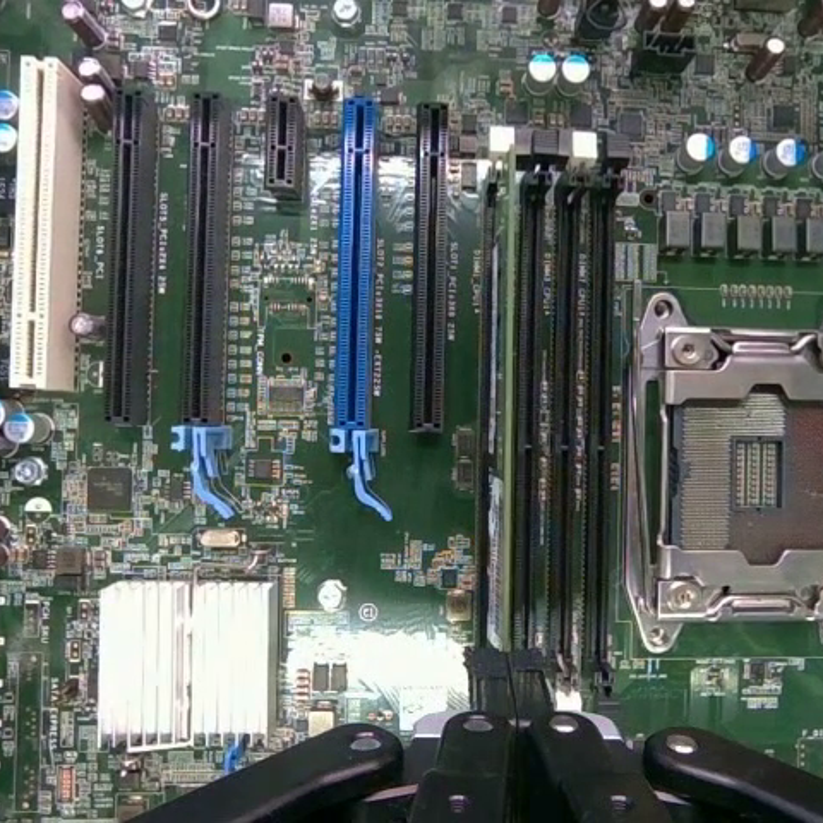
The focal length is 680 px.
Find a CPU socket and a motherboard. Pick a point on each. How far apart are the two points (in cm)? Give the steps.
CPU socket: pixel (758, 487), depth ≈ 19.7 cm
Motherboard: pixel (384, 342), depth ≈ 19.3 cm
Offset across the image ≈ 11.7 cm
Depth offset = 19.7 − 19.3 = 0.4 cm
Straight-line distance = √(offset across the image² + depth offset²) = √(11.7² + 0.4²) = 11.7 cm
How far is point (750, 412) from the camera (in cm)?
19.6
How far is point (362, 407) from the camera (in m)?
0.185
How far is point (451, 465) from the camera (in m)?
0.194
